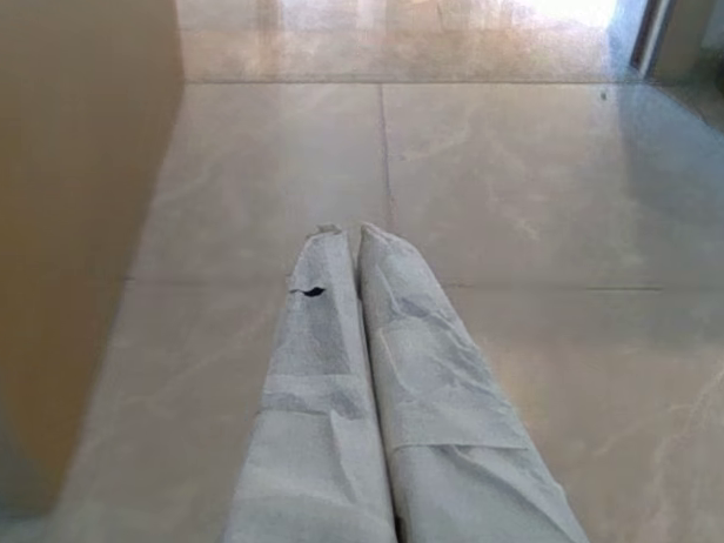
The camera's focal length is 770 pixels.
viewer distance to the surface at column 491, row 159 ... 1.39 m
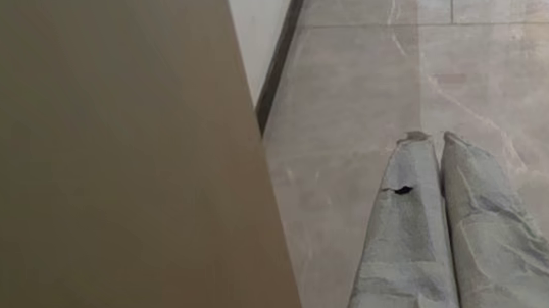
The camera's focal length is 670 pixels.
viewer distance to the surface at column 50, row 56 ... 0.26 m
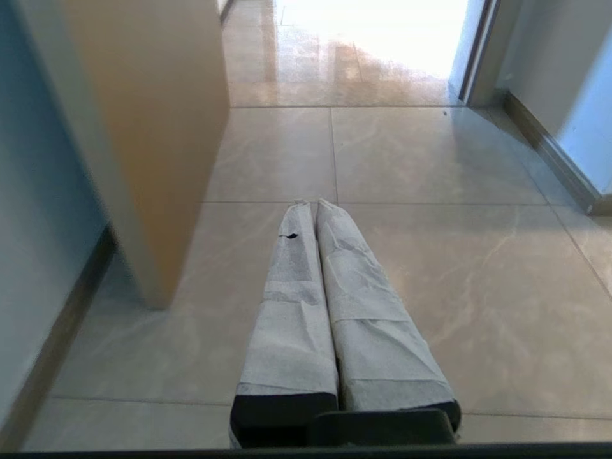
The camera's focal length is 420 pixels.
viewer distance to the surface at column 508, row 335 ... 0.90 m
